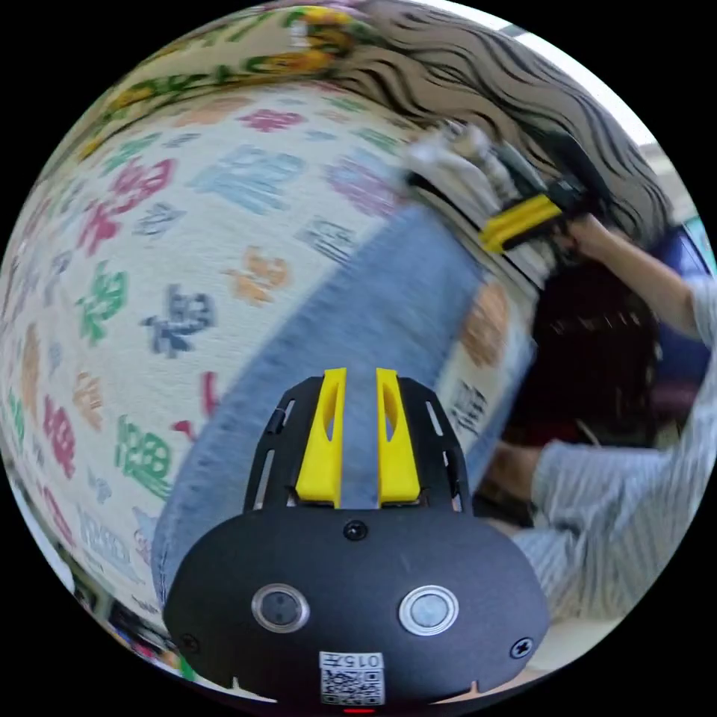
Q1. Where along the depth axis is point (202, 312), counting from the camera? Give it in cm.
A1. 17.0 cm.

Q2. Depth estimate for point (196, 295), please. Give it in cm.
A2. 16.8 cm.

Q3. I'd like the distance from the camera to point (375, 248). Give it in cm.
A3. 23.9 cm.

Q4. I'd like the distance from the camera to point (422, 520). Give it in cm.
A4. 4.7 cm.

Q5. As seen in the photo, which lies farther from the camera: point (439, 273) or point (205, 376)?
A5. Point (439, 273).

Q6. Tell me the distance between the camera and point (469, 241). Give it in cm.
A6. 29.1 cm.

Q7. distance between point (439, 273) and point (422, 520)? Give it in cm.
A7. 30.0 cm.

